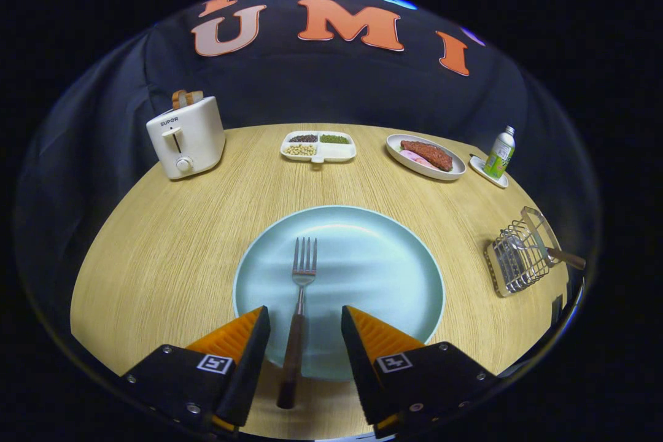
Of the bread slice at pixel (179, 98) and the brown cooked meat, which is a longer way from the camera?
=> Looks like the brown cooked meat.
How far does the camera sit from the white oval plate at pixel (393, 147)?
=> Around 413 mm.
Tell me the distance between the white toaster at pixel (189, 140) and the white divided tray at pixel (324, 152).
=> That's roughly 269 mm.
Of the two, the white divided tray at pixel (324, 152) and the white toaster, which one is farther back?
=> That's the white divided tray.
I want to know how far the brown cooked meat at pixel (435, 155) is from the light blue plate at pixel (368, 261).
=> Best guess: 363 mm.
